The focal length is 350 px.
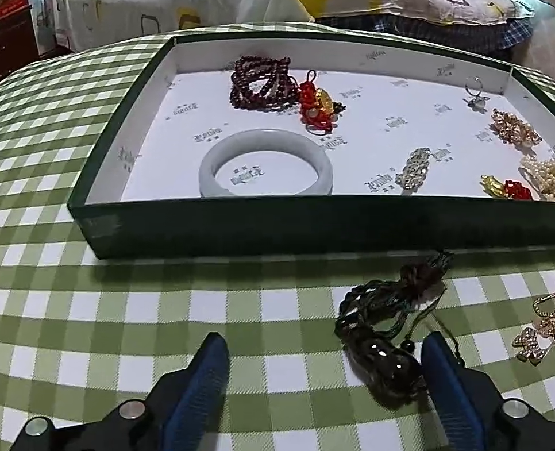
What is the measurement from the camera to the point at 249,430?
0.345 ft

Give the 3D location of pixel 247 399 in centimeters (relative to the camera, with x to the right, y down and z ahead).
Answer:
(-1.2, 6.0, 11.3)

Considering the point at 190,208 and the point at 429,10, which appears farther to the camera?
the point at 429,10

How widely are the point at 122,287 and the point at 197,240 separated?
4.0 centimetres

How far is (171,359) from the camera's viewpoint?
12.2 centimetres

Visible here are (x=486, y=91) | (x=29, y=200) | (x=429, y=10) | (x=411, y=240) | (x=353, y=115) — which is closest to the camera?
(x=411, y=240)

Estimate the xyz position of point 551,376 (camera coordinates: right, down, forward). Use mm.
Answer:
(118, 65, 110)

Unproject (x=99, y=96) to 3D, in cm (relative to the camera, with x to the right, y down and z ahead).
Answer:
(-15.9, -11.4, 27.0)

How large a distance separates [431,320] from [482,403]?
67mm

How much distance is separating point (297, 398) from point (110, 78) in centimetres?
32.3

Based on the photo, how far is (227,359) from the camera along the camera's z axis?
117 millimetres

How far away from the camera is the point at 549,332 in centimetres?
12.5

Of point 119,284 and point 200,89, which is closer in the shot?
point 119,284

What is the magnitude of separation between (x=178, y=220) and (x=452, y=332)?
0.120 m

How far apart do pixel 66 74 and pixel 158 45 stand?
0.110m

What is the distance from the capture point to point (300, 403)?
112mm

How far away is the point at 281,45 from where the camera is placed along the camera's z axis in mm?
277

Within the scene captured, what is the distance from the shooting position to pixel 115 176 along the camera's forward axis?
0.565 ft

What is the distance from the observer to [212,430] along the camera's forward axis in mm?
105

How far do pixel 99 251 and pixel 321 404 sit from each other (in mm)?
115

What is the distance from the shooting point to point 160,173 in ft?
0.627

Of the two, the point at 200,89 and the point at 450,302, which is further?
the point at 200,89

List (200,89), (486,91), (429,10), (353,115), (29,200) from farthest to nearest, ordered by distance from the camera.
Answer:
(429,10) → (486,91) → (200,89) → (353,115) → (29,200)
